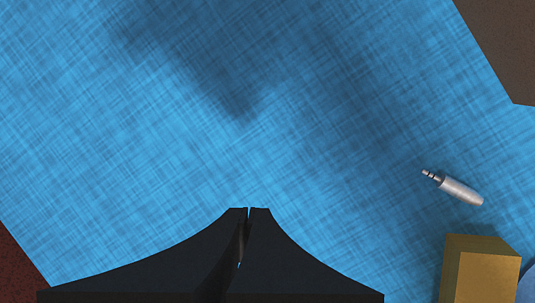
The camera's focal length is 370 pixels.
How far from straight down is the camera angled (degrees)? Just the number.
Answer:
14
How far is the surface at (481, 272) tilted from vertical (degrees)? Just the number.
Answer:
90
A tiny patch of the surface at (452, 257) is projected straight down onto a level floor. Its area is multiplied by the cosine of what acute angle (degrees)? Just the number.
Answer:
90
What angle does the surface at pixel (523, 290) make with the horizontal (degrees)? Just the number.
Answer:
0
